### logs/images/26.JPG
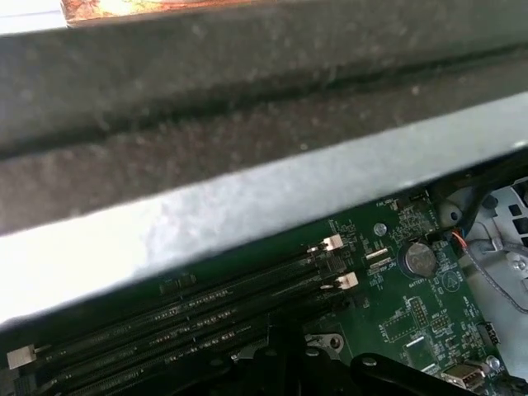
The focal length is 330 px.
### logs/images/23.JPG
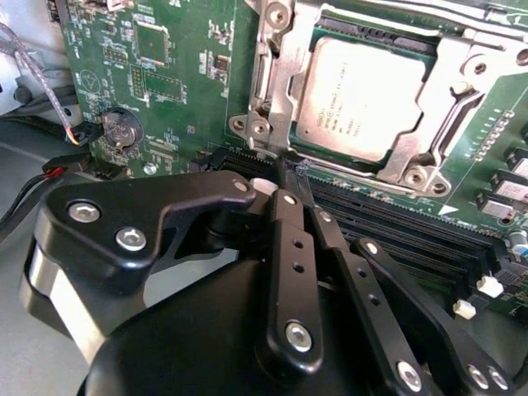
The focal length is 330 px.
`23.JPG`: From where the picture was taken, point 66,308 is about 0.070 meters away.
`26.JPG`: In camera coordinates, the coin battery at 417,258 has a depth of 0.189 meters.
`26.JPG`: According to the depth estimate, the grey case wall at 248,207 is 0.024 meters from the camera.
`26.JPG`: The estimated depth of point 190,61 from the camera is 0.024 meters.
